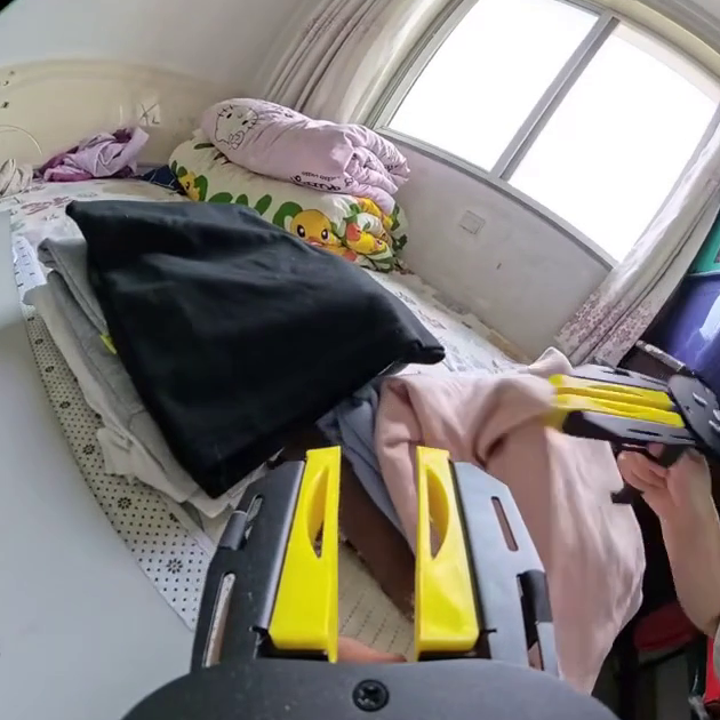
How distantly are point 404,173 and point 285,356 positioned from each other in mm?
1388

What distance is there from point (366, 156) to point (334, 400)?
1.084m

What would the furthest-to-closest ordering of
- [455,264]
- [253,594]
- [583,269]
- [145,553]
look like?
[455,264], [583,269], [145,553], [253,594]

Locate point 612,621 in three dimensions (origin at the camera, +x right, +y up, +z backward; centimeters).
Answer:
(27.0, -25.4, -19.1)

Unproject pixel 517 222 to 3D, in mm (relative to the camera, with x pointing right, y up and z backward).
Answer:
(708, 682, -1366)

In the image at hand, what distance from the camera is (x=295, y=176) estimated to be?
1.026 metres

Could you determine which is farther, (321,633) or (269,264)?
(269,264)

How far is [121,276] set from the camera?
0.263 m

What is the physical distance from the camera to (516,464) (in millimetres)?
252

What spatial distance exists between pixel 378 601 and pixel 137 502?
215mm

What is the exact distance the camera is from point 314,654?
47 millimetres

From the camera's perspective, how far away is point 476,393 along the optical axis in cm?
29.5

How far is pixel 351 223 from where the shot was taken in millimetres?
1085

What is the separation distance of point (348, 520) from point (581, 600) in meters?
0.233

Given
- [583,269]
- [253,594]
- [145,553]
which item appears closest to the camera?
[253,594]

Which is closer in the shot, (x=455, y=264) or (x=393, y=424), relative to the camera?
(x=393, y=424)

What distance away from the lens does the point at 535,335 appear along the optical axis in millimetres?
1382

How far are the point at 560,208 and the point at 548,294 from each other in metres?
0.510

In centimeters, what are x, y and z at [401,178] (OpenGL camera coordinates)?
(17.0, 82.0, -135.1)

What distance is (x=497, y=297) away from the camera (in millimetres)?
1455

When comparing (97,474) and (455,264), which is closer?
(97,474)

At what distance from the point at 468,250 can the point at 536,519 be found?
1.479m

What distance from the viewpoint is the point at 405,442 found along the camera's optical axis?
0.246m
